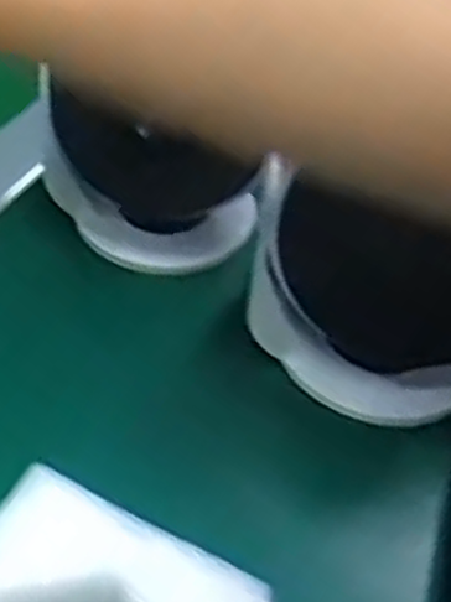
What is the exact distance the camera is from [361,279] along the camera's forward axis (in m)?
0.36

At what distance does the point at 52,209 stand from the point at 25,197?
0.01 m

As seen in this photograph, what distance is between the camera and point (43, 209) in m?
0.43

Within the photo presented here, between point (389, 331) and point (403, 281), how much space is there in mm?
23

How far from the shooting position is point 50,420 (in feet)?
1.43

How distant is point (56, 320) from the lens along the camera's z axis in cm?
43.5

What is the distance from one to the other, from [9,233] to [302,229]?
0.499 ft

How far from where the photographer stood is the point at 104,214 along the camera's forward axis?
1.420 feet

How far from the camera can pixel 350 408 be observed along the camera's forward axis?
0.38 m

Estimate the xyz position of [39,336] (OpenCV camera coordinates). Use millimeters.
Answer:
(-86, 16, 434)

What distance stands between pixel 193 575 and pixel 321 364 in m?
0.12

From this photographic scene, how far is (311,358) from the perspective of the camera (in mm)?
383

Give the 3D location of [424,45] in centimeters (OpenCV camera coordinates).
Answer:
(5.0, -6.4, 23.6)

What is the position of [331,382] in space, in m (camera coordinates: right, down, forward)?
(0.040, 0.030, 0.381)

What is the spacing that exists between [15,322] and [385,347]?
0.551 feet

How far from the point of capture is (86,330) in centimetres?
43.7

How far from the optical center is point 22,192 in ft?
1.41
